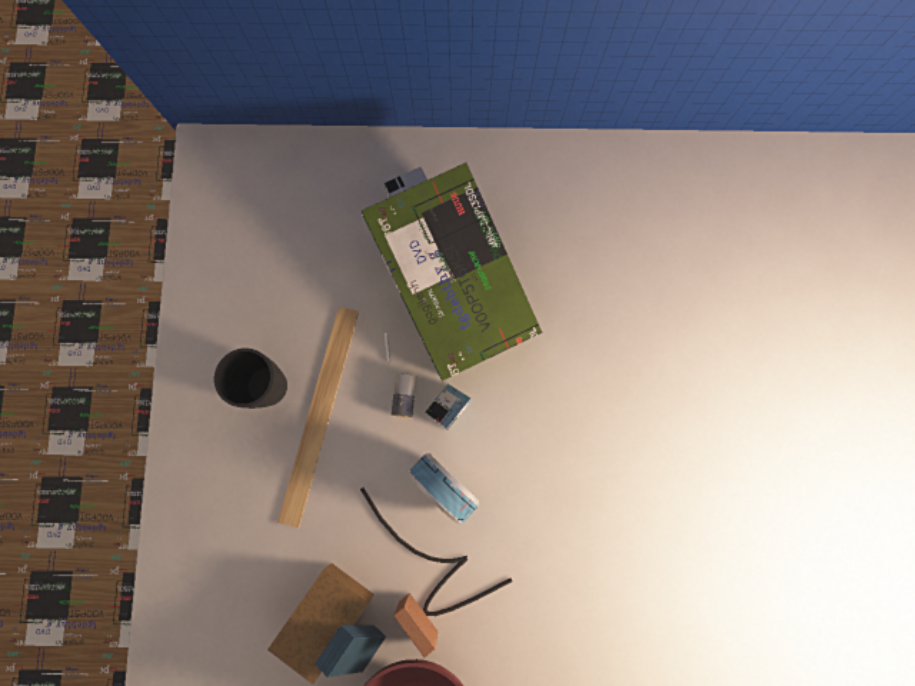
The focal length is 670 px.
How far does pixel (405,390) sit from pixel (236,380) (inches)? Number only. 8
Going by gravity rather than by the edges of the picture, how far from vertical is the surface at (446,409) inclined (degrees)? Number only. 37
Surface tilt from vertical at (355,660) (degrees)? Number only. 22
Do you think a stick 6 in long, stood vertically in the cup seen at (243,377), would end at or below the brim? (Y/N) N.
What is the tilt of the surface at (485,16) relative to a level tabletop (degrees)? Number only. 90
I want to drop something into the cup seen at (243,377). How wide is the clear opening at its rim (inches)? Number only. 2
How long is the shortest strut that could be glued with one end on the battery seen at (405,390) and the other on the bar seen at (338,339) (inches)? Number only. 3
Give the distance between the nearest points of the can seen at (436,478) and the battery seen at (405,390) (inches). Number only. 2
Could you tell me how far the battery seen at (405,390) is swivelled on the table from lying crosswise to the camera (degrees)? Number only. 85
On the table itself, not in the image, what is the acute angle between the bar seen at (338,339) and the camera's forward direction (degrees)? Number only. 15
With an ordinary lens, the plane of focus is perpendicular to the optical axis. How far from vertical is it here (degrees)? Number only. 80
